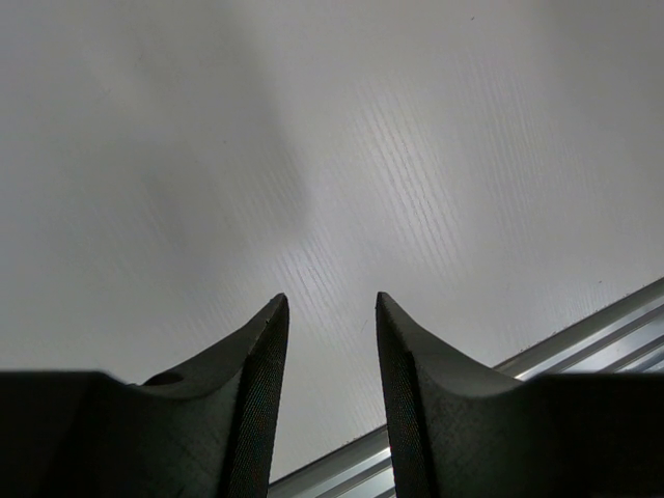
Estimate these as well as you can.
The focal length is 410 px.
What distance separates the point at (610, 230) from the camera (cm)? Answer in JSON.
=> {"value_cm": 30.4}
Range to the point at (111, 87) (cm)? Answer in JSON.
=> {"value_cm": 21.0}
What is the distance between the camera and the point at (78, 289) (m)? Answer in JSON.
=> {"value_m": 0.232}
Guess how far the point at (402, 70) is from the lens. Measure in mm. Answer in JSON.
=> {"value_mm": 238}
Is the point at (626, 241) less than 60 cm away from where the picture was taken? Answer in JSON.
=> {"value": true}
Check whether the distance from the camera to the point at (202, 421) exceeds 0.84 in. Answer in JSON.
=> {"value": true}
